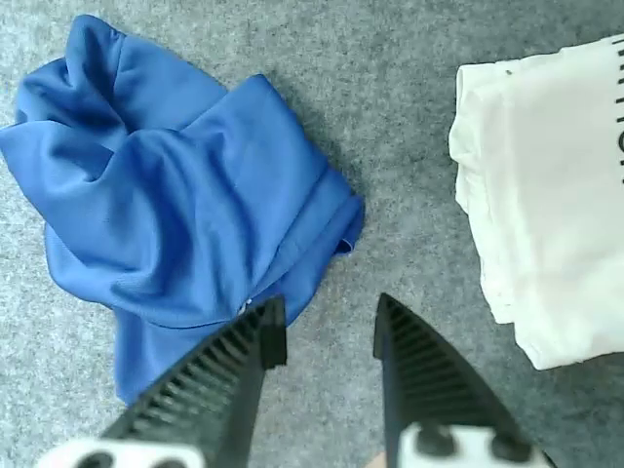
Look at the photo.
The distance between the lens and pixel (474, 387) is 0.091 m.
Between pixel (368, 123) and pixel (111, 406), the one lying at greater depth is pixel (111, 406).
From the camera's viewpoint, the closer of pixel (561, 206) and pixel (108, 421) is pixel (561, 206).
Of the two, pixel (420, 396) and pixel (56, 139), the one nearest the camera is pixel (420, 396).
